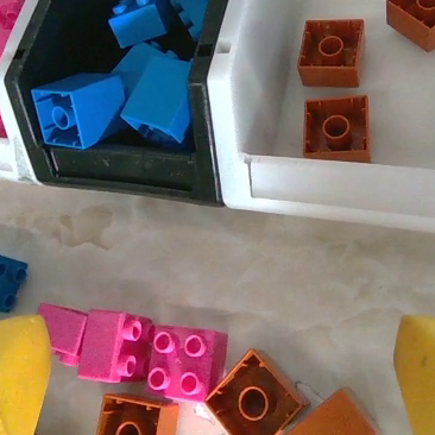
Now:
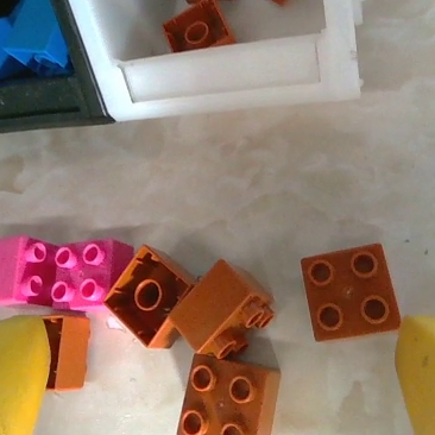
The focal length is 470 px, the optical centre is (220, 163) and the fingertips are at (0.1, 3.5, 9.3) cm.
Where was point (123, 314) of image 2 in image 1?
[224, 417]
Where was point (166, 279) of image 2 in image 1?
[273, 390]
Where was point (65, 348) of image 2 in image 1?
out of view
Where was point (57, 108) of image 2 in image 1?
[166, 182]
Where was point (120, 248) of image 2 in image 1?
[219, 340]
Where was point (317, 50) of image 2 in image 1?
out of view
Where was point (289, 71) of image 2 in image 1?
[428, 203]
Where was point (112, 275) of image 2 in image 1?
[212, 370]
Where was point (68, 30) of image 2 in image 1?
[199, 118]
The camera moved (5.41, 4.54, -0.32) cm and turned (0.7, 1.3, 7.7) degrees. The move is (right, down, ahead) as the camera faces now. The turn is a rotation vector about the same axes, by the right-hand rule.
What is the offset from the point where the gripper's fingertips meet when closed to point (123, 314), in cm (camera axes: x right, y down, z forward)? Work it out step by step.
Same point in image 1: (224, 417)
Lens distortion: small
With the camera's turn undone = (224, 417) rotated by (-0.7, -1.3, -7.7) degrees = (248, 422)
Shift in x = 248 - 123 = 125 px
Pixels from centre = 248 - 220 = 28 px
Depth = (focal length · move right - pixels from centre · move ahead) / shift = (470 · 5.41 - 28 · (-0.32)) / 125 = (2542.7 - (-8.96)) / 125 = 2551.66 / 125 = 20.4 cm
Right of the camera = (x - centre x) · depth / focal length = (123 - 220) · 20.4 / 470 = -4.2 cm
Down from the camera = (y - centre y) · depth / focal length = (314 - 163) · 20.4 / 470 = 6.6 cm
From the fingertips = (right, down, depth) - fingertips = (-4.2, 6.6, 20.4) - (0.1, 3.5, 9.3) = (-4.3, 3.1, 11.1) cm
Between the fingers? no
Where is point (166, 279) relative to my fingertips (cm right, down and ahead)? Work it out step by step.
Same point in image 1: (273, 390)
Lens distortion: small
With the camera's turn undone = (273, 390) rotated by (-0.7, -1.3, -7.7) degrees = (293, 388)
Shift in x = 293 - 166 = 127 px
Pixels from centre = 293 - 220 = 73 px
Depth = (focal length · move right - pixels from centre · move ahead) / shift = (470 · 5.41 - 73 · (-0.32)) / 127 = (2542.7 - (-23.36)) / 127 = 2566.06 / 127 = 20.2 cm
Right of the camera = (x - centre x) · depth / focal length = (166 - 220) · 20.2 / 470 = -2.3 cm
Down from the camera = (y - centre y) · depth / focal length = (279 - 163) · 20.2 / 470 = 5.0 cm
From the fingertips = (right, down, depth) - fingertips = (-2.3, 5.0, 20.2) - (0.1, 3.5, 9.3) = (-2.4, 1.5, 10.9) cm
Between the fingers? no
